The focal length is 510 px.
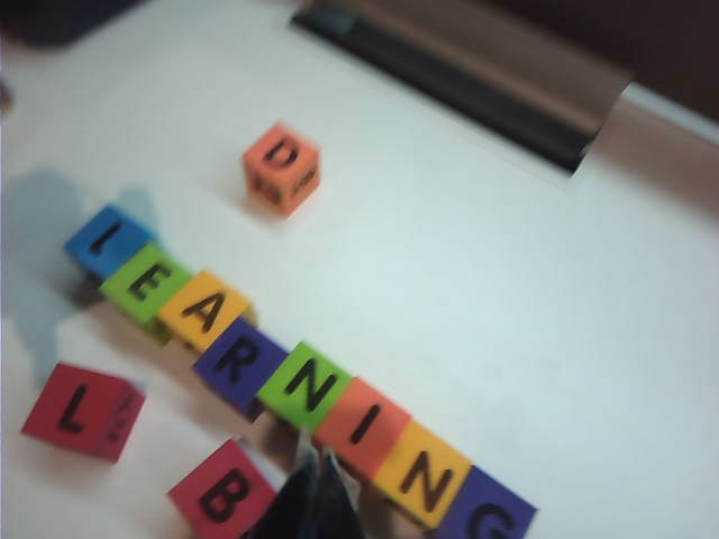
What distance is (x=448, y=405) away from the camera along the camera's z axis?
417 mm

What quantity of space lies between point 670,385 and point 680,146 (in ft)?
0.908

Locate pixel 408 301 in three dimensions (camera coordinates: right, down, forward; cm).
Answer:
(3.8, 3.0, 45.7)

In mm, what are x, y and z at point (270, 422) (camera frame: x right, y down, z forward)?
(-75, 122, 402)

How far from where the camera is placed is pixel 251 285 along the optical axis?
1.492ft

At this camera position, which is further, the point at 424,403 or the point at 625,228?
the point at 625,228

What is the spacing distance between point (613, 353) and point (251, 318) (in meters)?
0.312

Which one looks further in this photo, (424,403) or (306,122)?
(306,122)

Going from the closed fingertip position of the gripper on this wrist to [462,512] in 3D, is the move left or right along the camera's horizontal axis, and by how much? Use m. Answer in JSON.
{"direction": "right", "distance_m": 0.072}

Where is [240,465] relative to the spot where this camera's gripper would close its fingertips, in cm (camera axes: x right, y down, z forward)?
(-7.4, 9.4, 24.4)

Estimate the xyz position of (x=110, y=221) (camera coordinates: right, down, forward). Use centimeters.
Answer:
(-20.8, -3.7, 41.8)

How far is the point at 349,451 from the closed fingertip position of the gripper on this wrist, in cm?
26.7

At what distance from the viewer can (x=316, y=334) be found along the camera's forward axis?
43.8cm

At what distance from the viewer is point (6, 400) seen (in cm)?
39.7

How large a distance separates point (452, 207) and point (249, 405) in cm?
27.1

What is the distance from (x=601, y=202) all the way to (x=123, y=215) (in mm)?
450

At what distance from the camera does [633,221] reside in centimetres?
51.2

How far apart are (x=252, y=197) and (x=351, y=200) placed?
0.096 meters

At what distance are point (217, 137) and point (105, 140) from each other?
0.361ft

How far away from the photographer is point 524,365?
437 millimetres

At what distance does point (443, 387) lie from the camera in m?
0.424

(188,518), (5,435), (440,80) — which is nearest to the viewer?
(188,518)

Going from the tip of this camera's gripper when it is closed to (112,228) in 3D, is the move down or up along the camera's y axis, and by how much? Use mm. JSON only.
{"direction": "up", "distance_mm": 69}

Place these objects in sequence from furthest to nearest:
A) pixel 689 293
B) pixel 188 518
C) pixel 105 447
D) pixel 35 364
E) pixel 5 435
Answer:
1. pixel 689 293
2. pixel 35 364
3. pixel 5 435
4. pixel 105 447
5. pixel 188 518

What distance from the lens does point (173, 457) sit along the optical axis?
38.6cm

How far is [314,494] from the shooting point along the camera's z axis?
0.085 meters

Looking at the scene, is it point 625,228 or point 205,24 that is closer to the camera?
point 625,228
